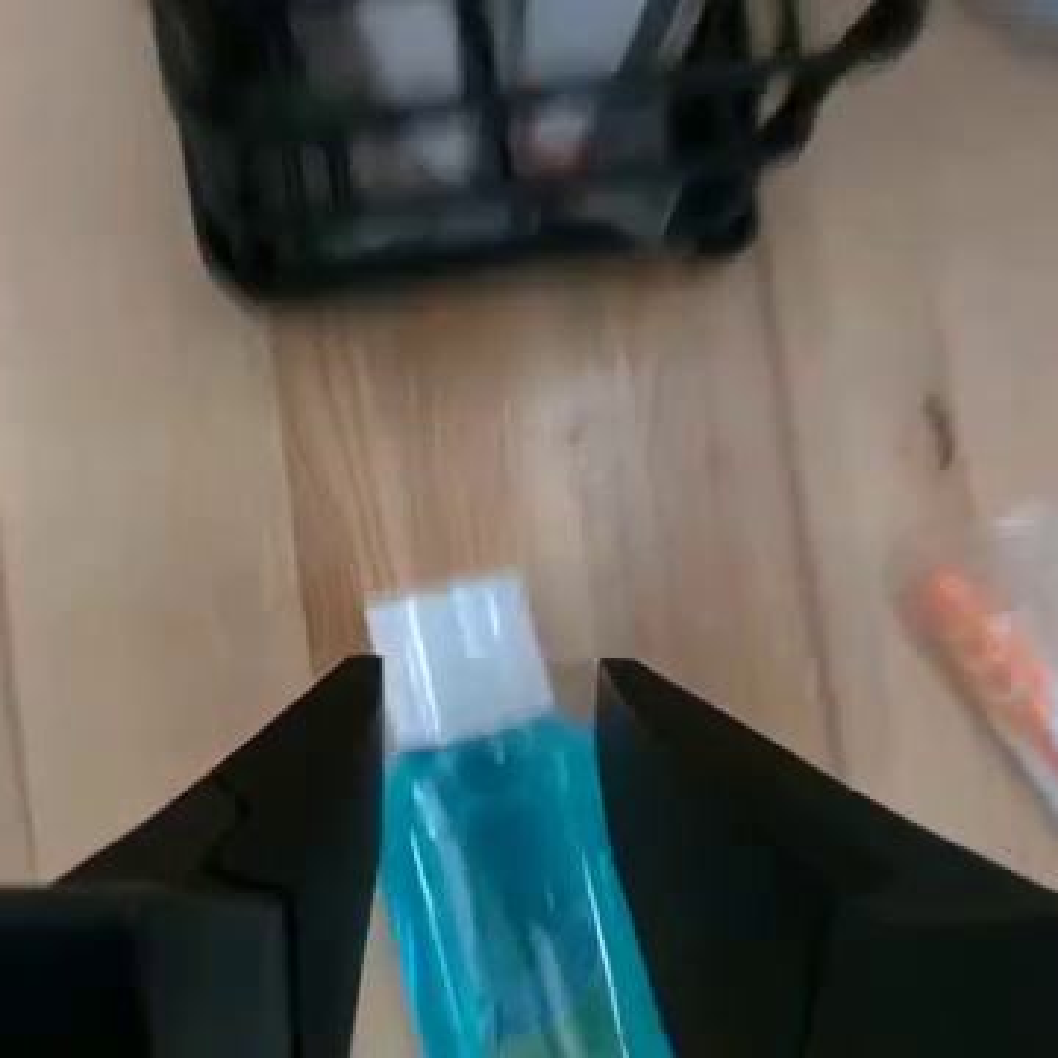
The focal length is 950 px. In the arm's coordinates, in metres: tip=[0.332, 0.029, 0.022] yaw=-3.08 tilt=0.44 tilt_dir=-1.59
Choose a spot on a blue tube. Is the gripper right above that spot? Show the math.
Blue tube: at (495, 856)
Spot straight below the gripper: (465, 674)
Offset right in the picture ≈ 0.004 m
Offset up in the picture ≈ -0.025 m
Picture right, in the arm's axes = (cos(yaw), sin(yaw)) = (cos(-3.08), sin(-3.08)) = (-0.998, -0.062)
Picture up, in the arm's axes = (-sin(yaw), cos(yaw)) = (0.062, -0.998)
Move = offset right × picture right + offset up × picture up = 0.004 × (-0.998, -0.062) + (-0.025) × (0.062, -0.998) = (-0.006, 0.025) m
Target = tip + move = (0.332, 0.029) + (-0.006, 0.025) = (0.326, 0.054) m
Distance to move = √((-0.006)² + 0.025²) = 0.026 m
Lined up (within 0.02 m)? 0.026 ≥ 0.02, so no
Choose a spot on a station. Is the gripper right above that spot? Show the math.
Station: at (459, 148)
Spot straight below the gripper: (465, 674)
Offset right in the picture ≈ -0.003 m
Offset up in the picture ≈ 0.070 m
Picture right, in the arm's axes = (cos(yaw), sin(yaw)) = (cos(-3.08), sin(-3.08)) = (-0.998, -0.062)
Picture up, in the arm's axes = (-sin(yaw), cos(yaw)) = (0.062, -0.998)
Move = offset right × picture right + offset up × picture up = -0.003 × (-0.998, -0.062) + 0.070 × (0.062, -0.998) = (0.007, -0.070) m
Target = tip + move = (0.332, 0.029) + (0.007, -0.070) = (0.339, -0.041) m
Distance to move = √(0.007² + (-0.070)²) = 0.070 m
Lined up (within 0.02 m)? 0.070 ≥ 0.02, so no
